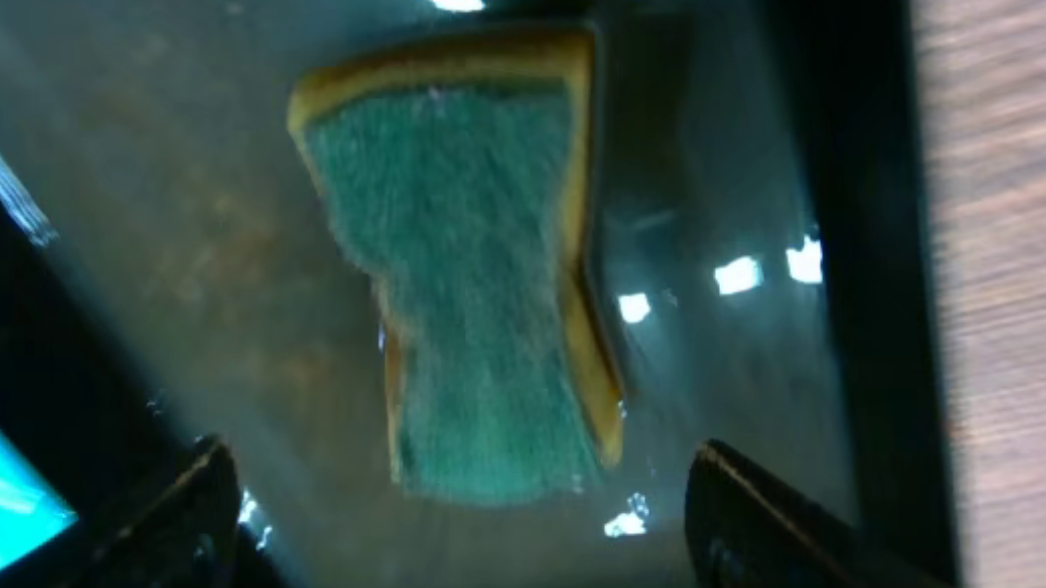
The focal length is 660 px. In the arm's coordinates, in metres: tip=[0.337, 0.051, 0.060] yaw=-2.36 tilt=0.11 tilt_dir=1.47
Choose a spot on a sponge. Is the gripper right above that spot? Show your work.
Sponge: at (476, 276)
Where the gripper would land: (475, 331)
Offset right in the picture ≈ 0.000 m
Offset up in the picture ≈ 0.013 m
Picture right, in the arm's axes = (cos(yaw), sin(yaw)) = (cos(-2.36), sin(-2.36)) = (-0.710, -0.704)
Picture up, in the arm's axes = (-sin(yaw), cos(yaw)) = (0.704, -0.710)
Move = offset right * picture right + offset up * picture up = 0.000 * (-0.710, -0.704) + 0.013 * (0.704, -0.710) = (0.009, -0.009) m
New position = tip + move = (0.337, 0.051) + (0.009, -0.009) = (0.346, 0.042) m
Length of the move = sqrt(0.009^2 + (-0.009)^2) = 0.013 m
Lined up (within 0.02 m)? 0.013 < 0.02, so yes
